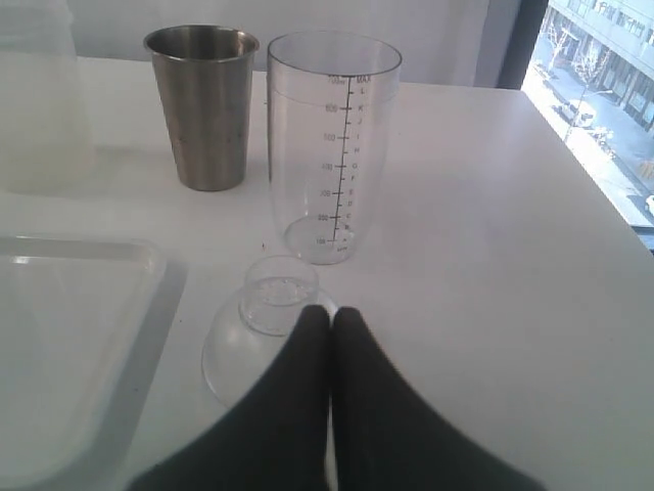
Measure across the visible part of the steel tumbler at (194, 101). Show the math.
Physical size ≈ 14.0 cm
Opposite edges: (186, 185), (203, 24)
Size in the image = √((203 − 186)² + (185 − 24)²) = 162 px
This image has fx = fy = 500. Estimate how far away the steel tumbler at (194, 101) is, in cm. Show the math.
Depth = focal length × physical size ÷ size in the image = 500 × 14.0 ÷ 162 = 43.2 cm
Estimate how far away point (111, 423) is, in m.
0.27
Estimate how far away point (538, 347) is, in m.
0.34
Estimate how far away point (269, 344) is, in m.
0.29
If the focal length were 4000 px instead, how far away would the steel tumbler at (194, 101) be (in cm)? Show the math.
Depth = focal length × physical size ÷ size in the image = 4000 × 14.0 ÷ 162 = 345.7 cm
